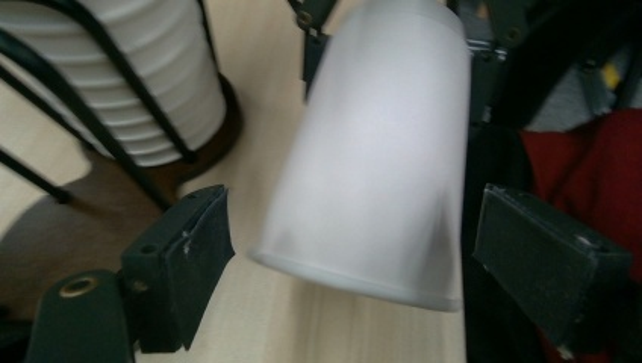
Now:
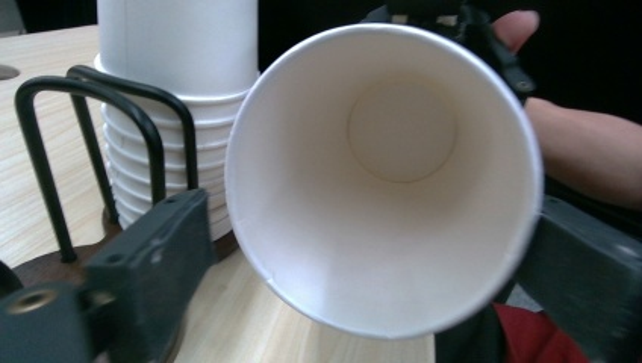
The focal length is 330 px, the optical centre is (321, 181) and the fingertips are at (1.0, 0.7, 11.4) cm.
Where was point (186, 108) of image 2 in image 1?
[78, 2]
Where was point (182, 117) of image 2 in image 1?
[75, 17]
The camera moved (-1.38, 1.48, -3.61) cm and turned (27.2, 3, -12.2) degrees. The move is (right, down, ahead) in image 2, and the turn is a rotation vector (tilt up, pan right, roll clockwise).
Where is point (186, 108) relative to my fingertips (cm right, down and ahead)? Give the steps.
Same point in image 1: (78, 2)
Lens distortion: small
Without the rotation = (78, 2) rotated by (-27.2, -3, 12.2) degrees = (114, 128)
Parallax in x = 114 - 186 = -72 px
Pixels from centre = 114 - 321 = -207 px
Depth = (focal length · move right - pixels from centre · move ahead) / parallax = (330 · (-1.38) - (-207) · (-3.61)) / (-72) = (-455.4 - 747.27) / (-72) = -1202.67 / (-72) = 16.7 cm
Right of the camera = (x - centre x) · depth / focal length = (186 - 321) · 16.7 / 330 = -6.8 cm
Down from the camera = (y - centre y) · depth / focal length = (108 - 181) · 16.7 / 330 = -3.7 cm
Offset = (right, down, depth) - fingertips = (-6.8, -3.7, 16.7) - (1.0, 0.7, 11.4) = (-7.8, -4.4, 5.3) cm
Would closing now pinch that exact spot? no
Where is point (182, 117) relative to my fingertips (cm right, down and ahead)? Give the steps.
Same point in image 1: (75, 17)
Lens distortion: small
Without the rotation = (75, 17) rotated by (-27.2, -3, 12.2) degrees = (104, 138)
Parallax in x = 104 - 182 = -78 px
Pixels from centre = 104 - 321 = -217 px
Depth = (focal length · move right - pixels from centre · move ahead) / parallax = (330 · (-1.38) - (-217) · (-3.61)) / (-78) = (-455.4 - 783.37) / (-78) = -1238.77 / (-78) = 15.9 cm
Right of the camera = (x - centre x) · depth / focal length = (182 - 321) · 15.9 / 330 = -6.7 cm
Down from the camera = (y - centre y) · depth / focal length = (117 - 181) · 15.9 / 330 = -3.1 cm
Offset = (right, down, depth) - fingertips = (-6.7, -3.1, 15.9) - (1.0, 0.7, 11.4) = (-7.7, -3.8, 4.5) cm
Would closing now pinch that exact spot? no
